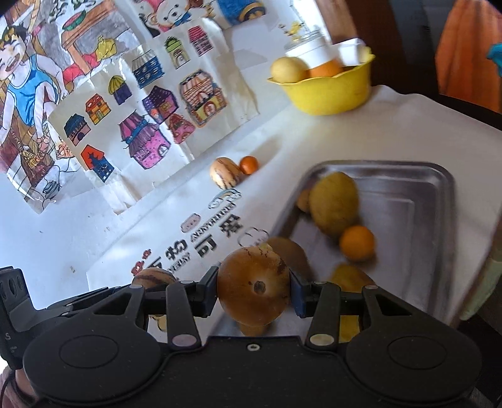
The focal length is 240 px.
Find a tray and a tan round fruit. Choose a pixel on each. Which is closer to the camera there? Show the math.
Tray: at (407, 200), depth ≈ 22.5 cm
Tan round fruit: at (253, 275), depth ≈ 11.8 cm
Depths: 11.8 < 22.5
Closer: tan round fruit
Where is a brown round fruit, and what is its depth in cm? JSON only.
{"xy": [286, 248], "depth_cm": 21.7}
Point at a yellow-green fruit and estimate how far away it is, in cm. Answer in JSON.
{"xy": [333, 199], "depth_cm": 22.3}
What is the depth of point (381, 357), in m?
0.044
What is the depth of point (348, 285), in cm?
16.2
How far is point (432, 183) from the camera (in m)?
0.215
